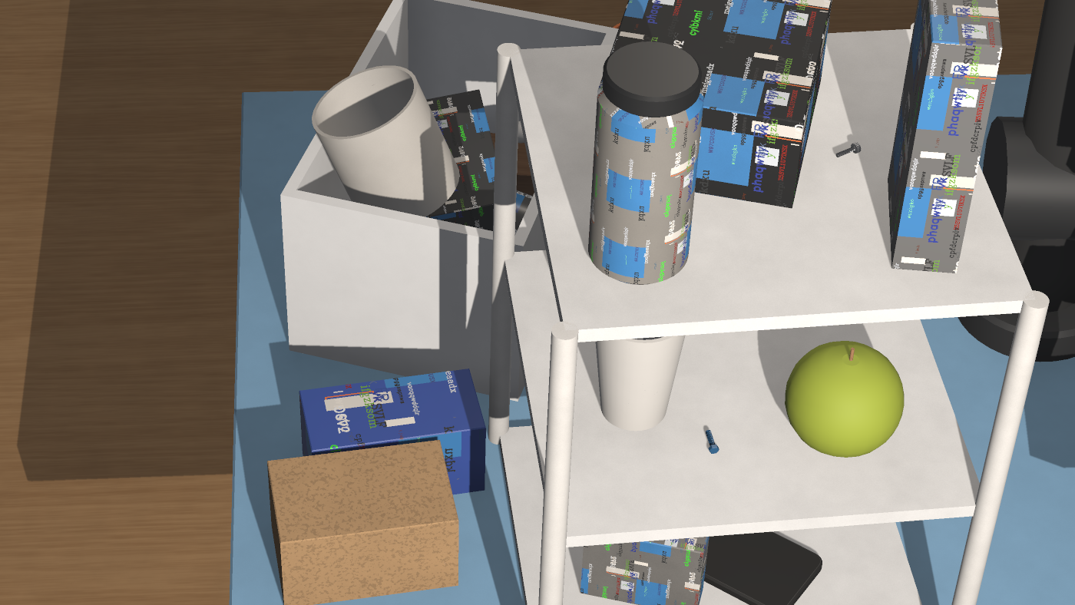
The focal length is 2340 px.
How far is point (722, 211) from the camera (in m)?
1.51
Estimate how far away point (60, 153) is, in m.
3.41
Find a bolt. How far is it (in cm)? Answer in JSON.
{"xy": [853, 148], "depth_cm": 155.5}
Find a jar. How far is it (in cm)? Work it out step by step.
Position in the image: (645, 162)
Endpoints: (639, 284), (653, 41)
Apparent size = sqrt((653 - 639)**2 + (284 - 41)**2) = 243 px
Actual size ~ 15.4 cm
Depth = focal length * actual size / apparent size = 2340 * 15.4 / 243 = 148.3 cm
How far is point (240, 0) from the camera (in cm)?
370.6
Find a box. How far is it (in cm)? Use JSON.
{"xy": [941, 130], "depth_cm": 139.7}
